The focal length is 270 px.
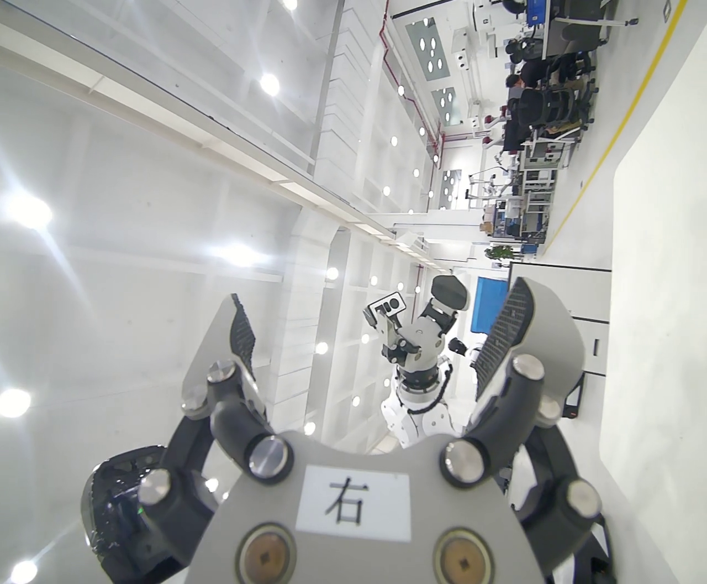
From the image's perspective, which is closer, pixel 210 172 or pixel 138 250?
pixel 138 250

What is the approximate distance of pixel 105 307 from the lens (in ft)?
8.446

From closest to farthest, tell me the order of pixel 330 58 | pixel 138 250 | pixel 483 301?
pixel 483 301 < pixel 138 250 < pixel 330 58

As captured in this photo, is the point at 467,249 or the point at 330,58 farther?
the point at 467,249

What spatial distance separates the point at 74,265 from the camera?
7.672 feet

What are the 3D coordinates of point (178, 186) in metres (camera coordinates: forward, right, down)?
(2.926, -2.018, -1.054)

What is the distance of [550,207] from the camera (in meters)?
5.640

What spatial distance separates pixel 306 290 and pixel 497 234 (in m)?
4.602

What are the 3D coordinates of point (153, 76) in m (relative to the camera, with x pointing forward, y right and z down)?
(2.514, -2.095, -2.098)

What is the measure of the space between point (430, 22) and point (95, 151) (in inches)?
253.01

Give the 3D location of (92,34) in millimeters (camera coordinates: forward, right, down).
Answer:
(2036, -2415, -2241)

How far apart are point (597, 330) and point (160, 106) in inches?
151.72

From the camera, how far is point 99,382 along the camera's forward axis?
8.510ft

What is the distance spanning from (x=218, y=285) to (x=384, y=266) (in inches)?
148.51

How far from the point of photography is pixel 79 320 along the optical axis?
2420 mm

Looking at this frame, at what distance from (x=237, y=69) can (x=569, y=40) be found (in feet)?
13.189

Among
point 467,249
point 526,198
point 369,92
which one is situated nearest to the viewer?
point 369,92

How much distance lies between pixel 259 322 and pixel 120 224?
2110mm

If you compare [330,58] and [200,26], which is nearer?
[200,26]

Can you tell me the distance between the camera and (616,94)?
2.472 metres

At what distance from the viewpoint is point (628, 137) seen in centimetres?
215.9

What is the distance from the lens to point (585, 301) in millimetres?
1752

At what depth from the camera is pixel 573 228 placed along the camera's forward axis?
3.908 meters
